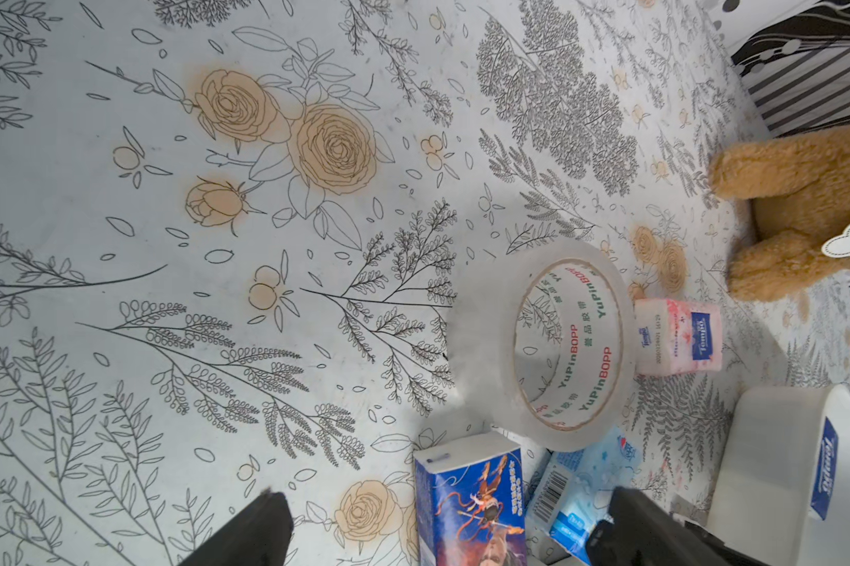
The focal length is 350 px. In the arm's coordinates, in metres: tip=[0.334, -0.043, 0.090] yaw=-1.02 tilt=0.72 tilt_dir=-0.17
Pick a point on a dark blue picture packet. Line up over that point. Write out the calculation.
Dark blue picture packet: pixel (472, 533)
Spot straight below the gripper: (358, 430)
Error right in the image ≈ 0.044 m
Error up in the image ≈ -0.042 m
Image right, in the arm's axes = (cos(yaw), sin(yaw)) = (cos(-1.02), sin(-1.02)) = (0.523, -0.852)
Image up, in the arm's axes = (-sin(yaw), cos(yaw)) = (0.852, 0.523)
Move = error right · image right + error up · image up = 0.044 · (0.523, -0.852) + (-0.042) · (0.852, 0.523) = (-0.013, -0.059) m
Target = tip + move = (0.334, -0.043) + (-0.013, -0.059) = (0.321, -0.102) m
Length of the move = √((-0.013)² + (-0.059)²) = 0.060 m
Lined up before the move (within 0.02 m)? 0.060 ≥ 0.02, so no
